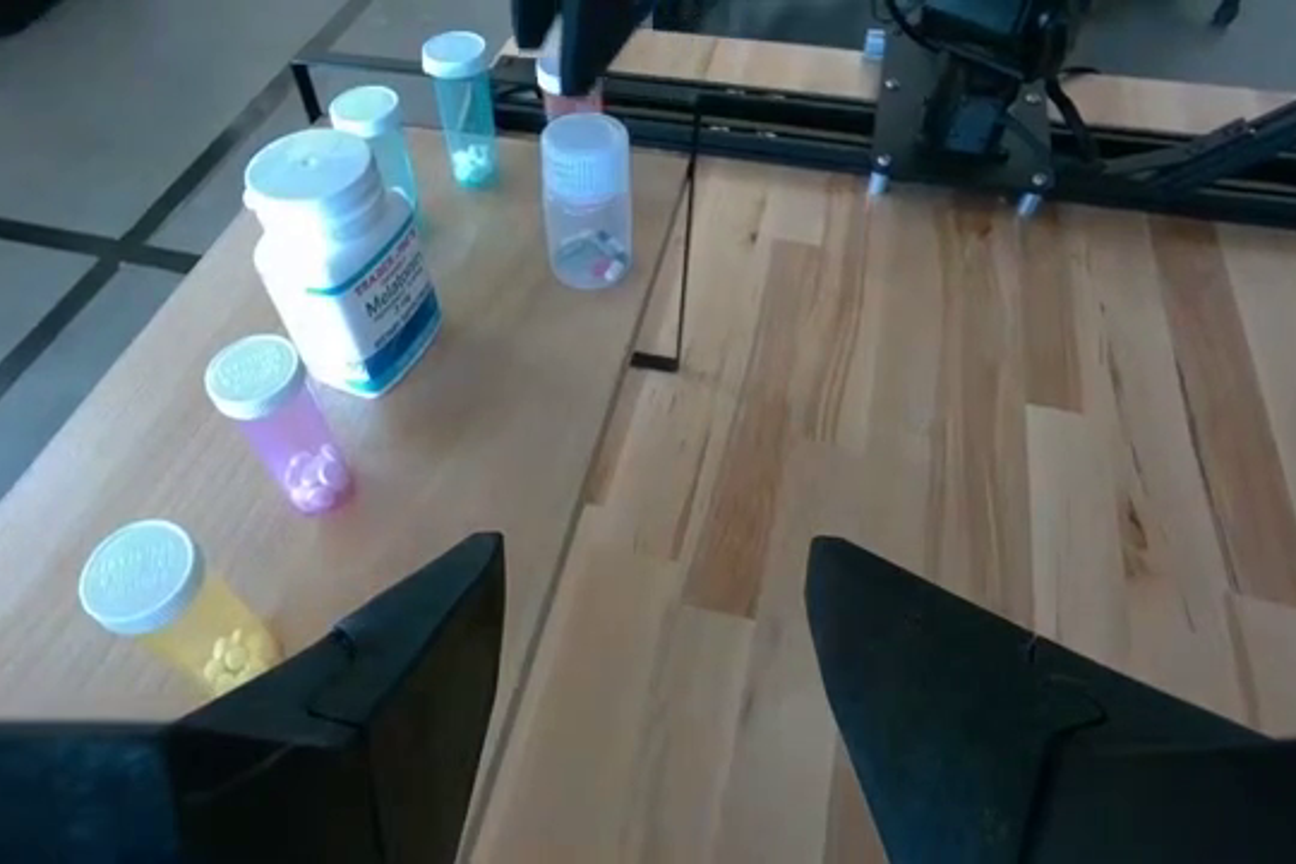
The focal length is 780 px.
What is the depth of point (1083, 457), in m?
0.43
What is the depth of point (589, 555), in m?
0.41
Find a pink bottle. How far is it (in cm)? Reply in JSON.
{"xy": [255, 373], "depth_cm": 21.6}
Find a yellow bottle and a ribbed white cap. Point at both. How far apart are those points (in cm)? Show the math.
Yellow bottle: at (150, 591), depth ≈ 17.8 cm
Ribbed white cap: at (586, 178), depth ≈ 27.7 cm
Gap across the image ≈ 16.1 cm
Depth gap = 27.7 − 17.8 = 9.9 cm
Total distance = √(gap across the image² + depth gap²) = √(16.1² + 9.9²) = 18.9 cm
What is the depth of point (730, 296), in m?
0.52
